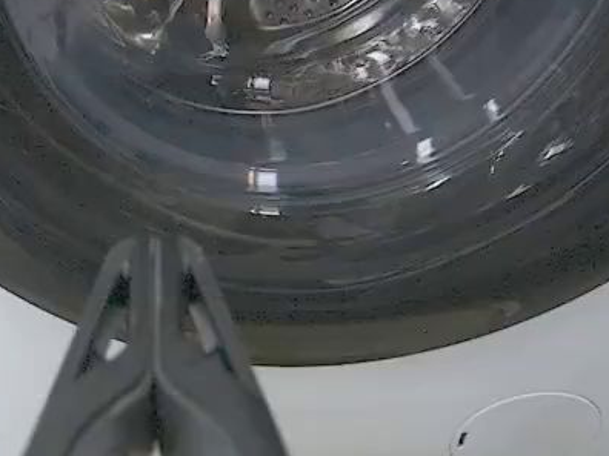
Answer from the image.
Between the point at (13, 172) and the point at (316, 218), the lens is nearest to the point at (13, 172).
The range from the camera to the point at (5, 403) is 51 cm.
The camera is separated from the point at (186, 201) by 43 cm.
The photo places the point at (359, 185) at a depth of 44 cm.
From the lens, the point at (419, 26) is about 43 cm away.
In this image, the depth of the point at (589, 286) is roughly 44 cm.
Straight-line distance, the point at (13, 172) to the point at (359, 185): 19 cm.
